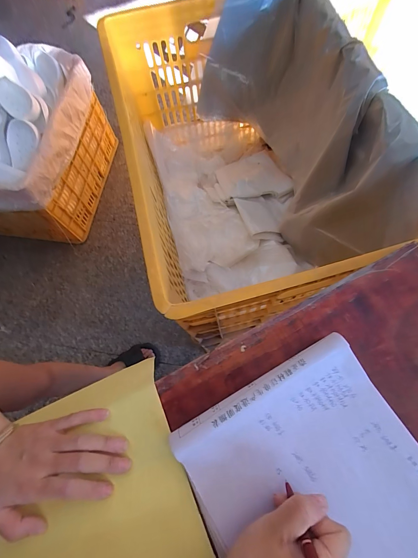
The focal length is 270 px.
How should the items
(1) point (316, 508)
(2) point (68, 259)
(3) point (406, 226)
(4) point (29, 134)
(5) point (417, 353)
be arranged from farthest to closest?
(2) point (68, 259)
(4) point (29, 134)
(3) point (406, 226)
(5) point (417, 353)
(1) point (316, 508)

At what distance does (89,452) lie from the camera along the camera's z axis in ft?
0.927

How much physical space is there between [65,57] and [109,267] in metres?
0.827

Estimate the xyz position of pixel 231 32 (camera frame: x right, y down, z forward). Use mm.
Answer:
(58, -601, 682)

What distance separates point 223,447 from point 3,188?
1.081 metres

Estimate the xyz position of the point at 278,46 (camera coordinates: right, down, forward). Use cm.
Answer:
(17.8, -58.4, 69.4)

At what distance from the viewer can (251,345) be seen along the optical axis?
0.322 m

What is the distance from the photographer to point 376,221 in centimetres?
50.7

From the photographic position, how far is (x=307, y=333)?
12.56 inches

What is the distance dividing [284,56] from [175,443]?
887mm

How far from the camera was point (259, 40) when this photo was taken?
68.9cm

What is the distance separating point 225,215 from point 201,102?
33.2cm

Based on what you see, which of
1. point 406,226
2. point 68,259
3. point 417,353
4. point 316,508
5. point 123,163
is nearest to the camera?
point 316,508

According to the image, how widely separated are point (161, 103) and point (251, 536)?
90.4 cm

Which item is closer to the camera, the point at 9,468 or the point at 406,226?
the point at 9,468

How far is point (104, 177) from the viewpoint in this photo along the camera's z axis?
1434 mm

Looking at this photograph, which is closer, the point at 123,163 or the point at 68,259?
the point at 68,259

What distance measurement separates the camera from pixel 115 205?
1384 millimetres

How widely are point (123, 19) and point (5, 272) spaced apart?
3.815 ft

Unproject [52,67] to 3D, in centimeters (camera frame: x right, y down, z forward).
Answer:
(-59.9, -81.2, 111.4)

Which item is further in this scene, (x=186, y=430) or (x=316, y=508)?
(x=186, y=430)

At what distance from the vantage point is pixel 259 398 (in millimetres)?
272

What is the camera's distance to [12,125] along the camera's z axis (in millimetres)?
1004
